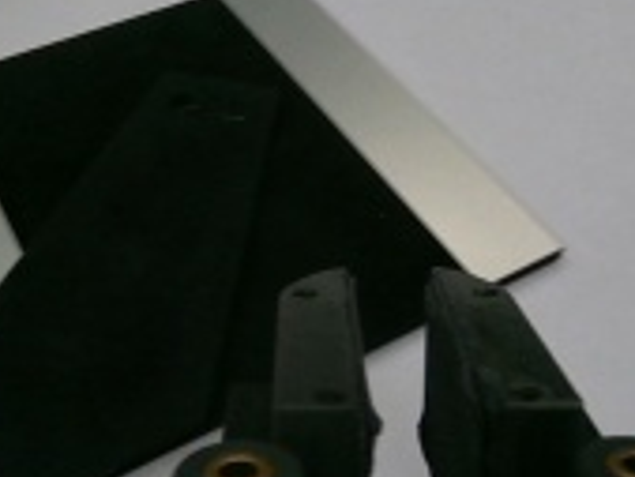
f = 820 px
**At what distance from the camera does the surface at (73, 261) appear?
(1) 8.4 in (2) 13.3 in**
1

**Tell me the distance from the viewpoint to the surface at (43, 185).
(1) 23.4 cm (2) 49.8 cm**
1

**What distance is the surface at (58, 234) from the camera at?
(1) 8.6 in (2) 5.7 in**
1

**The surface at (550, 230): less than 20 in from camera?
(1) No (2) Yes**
2

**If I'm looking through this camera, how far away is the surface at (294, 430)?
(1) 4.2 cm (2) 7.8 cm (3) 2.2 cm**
2

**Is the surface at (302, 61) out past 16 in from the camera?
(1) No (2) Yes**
1

